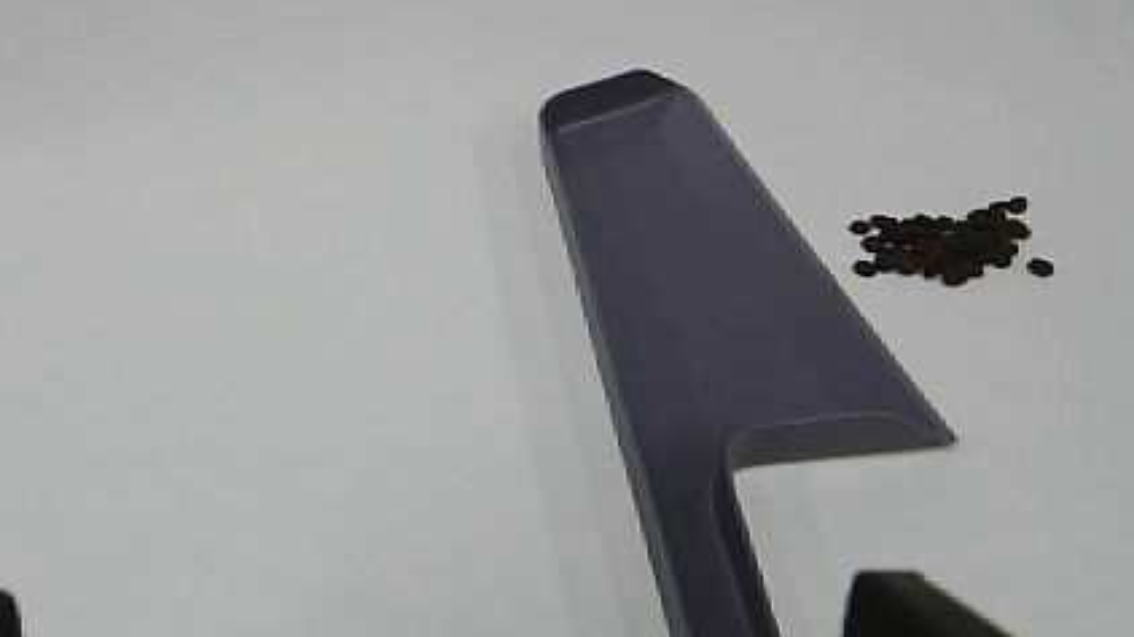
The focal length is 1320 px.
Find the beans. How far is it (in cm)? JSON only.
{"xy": [947, 240], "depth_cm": 50.5}
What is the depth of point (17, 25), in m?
0.612
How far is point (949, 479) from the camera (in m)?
0.436
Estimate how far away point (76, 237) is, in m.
0.517
